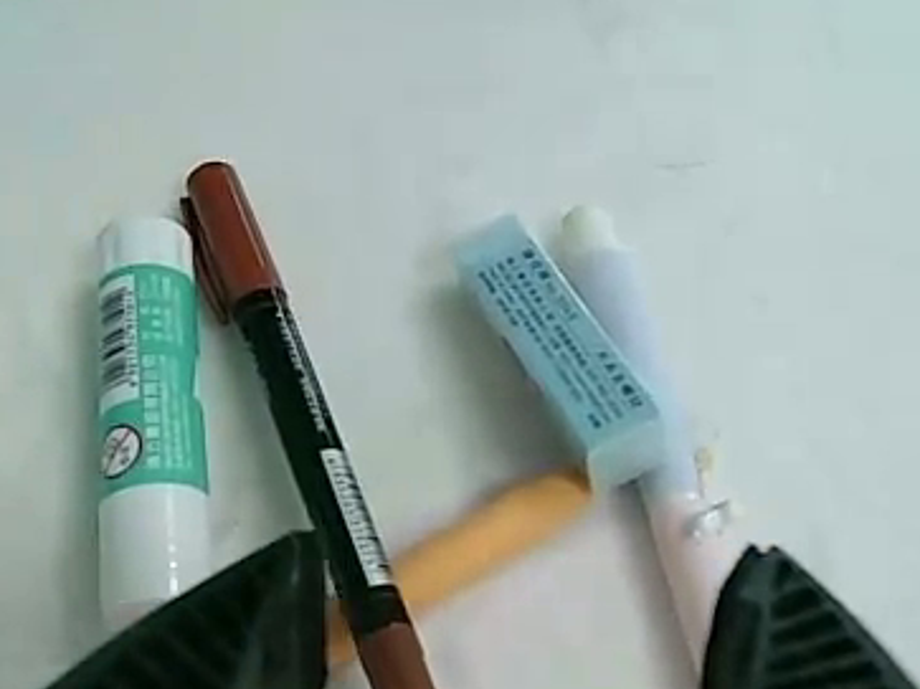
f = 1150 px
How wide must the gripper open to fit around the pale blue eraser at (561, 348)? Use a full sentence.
A grasp on the pale blue eraser at (561, 348) requires a jaw opening of about 1.5 cm.
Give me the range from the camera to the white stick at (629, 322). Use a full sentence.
In camera coordinates, the white stick at (629, 322) has a depth of 21.1 cm.
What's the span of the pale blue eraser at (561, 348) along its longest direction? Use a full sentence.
Along its longest axis, the pale blue eraser at (561, 348) measures 5.5 cm.
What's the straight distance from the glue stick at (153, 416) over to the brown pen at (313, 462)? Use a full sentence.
The brown pen at (313, 462) lies at a distance from the glue stick at (153, 416) of about 2.8 cm.
